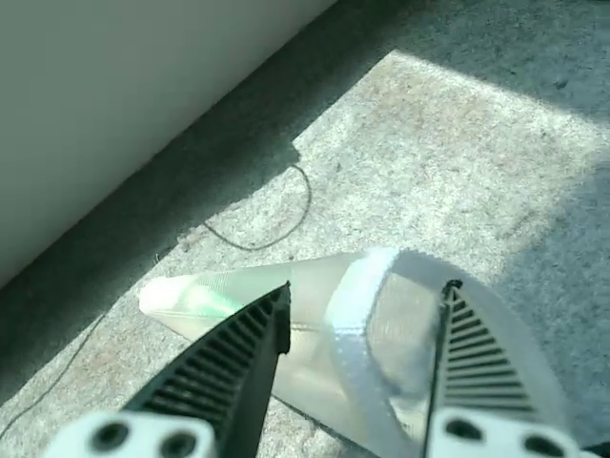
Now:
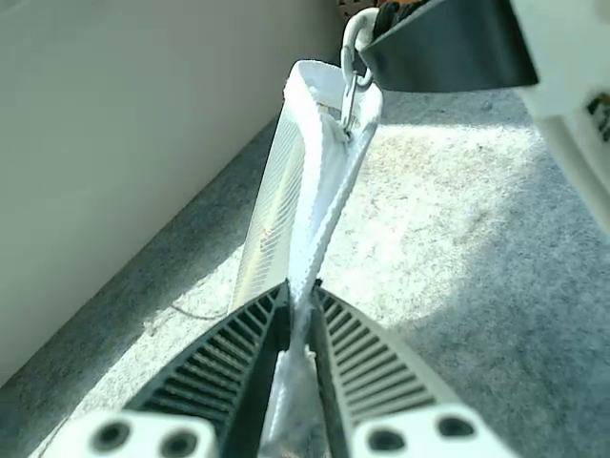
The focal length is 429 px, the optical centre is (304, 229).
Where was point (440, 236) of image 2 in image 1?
[485, 225]
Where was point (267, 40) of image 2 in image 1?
out of view
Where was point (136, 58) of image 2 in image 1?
out of view
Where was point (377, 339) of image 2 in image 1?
on the gripper
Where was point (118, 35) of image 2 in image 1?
out of view
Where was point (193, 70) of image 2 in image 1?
out of view
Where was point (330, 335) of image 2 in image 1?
on the gripper
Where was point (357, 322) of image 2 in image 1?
on the gripper
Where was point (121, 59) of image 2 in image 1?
out of view
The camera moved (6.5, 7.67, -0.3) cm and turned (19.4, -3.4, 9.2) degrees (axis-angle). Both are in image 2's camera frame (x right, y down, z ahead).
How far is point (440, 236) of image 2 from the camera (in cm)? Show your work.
Same point in image 1: (485, 225)
Lens distortion: small
With the camera's turn undone = (485, 225) rotated by (-19.4, 3.4, -9.2) degrees = (534, 343)
Disparity in y = 343 − 236 = 107 px
Pixels from centre = 343 − 229 = 114 px
Depth = (focal length × move down − pixels from centre × move ahead) / disparity = (429 × 7.67 − 114 × (-0.3)) / 107 = (3290.43 − (-34.2)) / 107 = 3324.63 / 107 = 31.1 cm
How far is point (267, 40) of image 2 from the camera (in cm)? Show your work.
Same point in image 1: out of view, so can't triangulate
Estimated depth ≈ 57.7 cm
